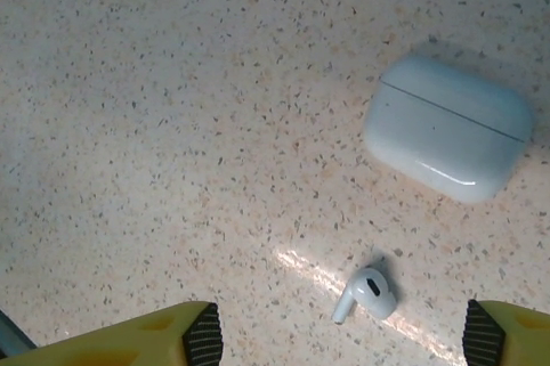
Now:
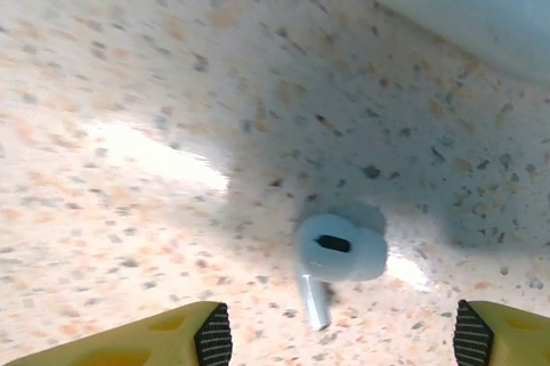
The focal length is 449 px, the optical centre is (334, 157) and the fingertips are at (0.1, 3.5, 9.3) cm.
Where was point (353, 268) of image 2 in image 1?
[374, 305]
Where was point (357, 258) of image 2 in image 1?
[379, 303]
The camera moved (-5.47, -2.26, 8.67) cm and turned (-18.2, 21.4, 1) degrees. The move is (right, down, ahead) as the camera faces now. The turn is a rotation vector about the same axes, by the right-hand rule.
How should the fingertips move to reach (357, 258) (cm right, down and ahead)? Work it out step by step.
Match in image 1: (379, 303)
Lens distortion: small
Corrected for the turn = (379, 303) rotated by (18.2, -21.4, -1) degrees = (210, 157)
Shift in x = 210 - 357 = -147 px
Pixels from centre = 210 - 334 = -124 px
Depth = (focal length * move right - pixels from centre * move ahead) / shift = (449 * (-5.47) - (-124) * 8.67) / (-147) = (-2456.03 - (-1075.08)) / (-147) = -1380.95 / (-147) = 9.4 cm
Right of the camera = (x - centre x) * depth / focal length = (357 - 334) * 9.4 / 449 = 0.5 cm
Down from the camera = (y - centre y) * depth / focal length = (258 - 157) * 9.4 / 449 = 2.1 cm
Offset = (right, down, depth) - fingertips = (0.5, 2.1, 9.4) - (0.1, 3.5, 9.3) = (0.4, -1.4, 0.1) cm
Between the fingers? maybe
